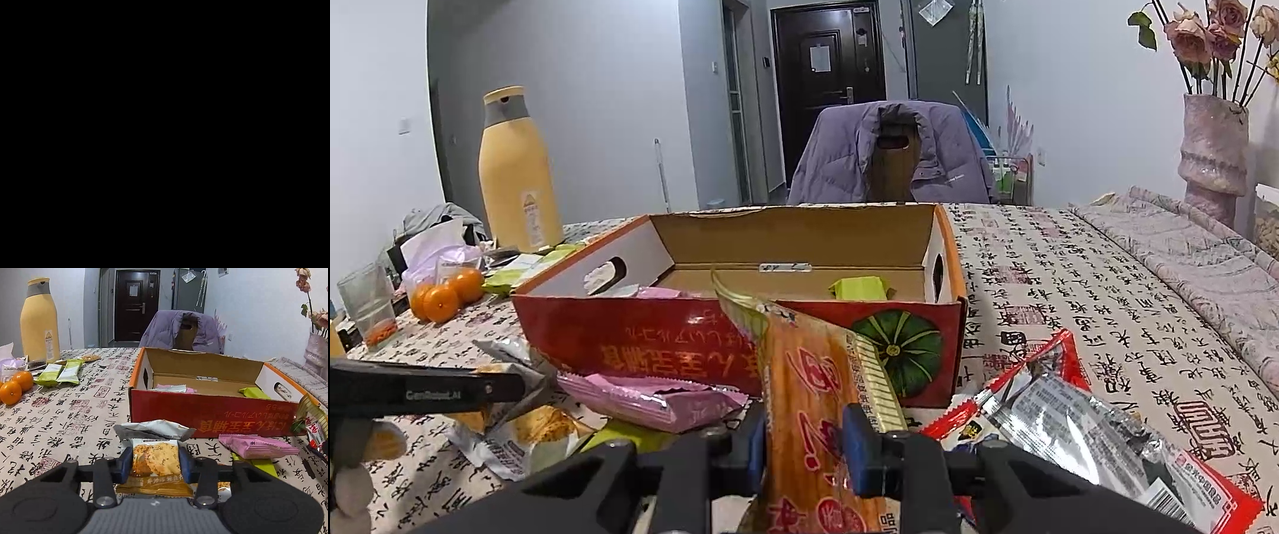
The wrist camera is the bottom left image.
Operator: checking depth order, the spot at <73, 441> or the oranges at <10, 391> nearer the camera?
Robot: spot at <73, 441>
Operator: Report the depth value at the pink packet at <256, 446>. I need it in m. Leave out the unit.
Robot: 0.149
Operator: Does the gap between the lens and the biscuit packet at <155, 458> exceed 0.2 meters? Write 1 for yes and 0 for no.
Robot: 0
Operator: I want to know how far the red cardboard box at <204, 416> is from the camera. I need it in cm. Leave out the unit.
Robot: 21.4
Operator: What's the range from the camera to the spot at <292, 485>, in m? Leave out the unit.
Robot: 0.160
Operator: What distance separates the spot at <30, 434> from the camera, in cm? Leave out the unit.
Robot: 19.8
